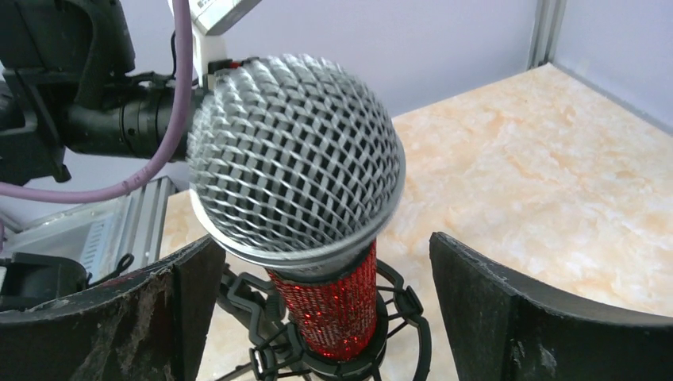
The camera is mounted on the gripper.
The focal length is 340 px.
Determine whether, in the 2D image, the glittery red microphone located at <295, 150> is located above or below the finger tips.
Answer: above
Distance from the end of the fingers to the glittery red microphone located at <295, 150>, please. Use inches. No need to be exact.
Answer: 3 in
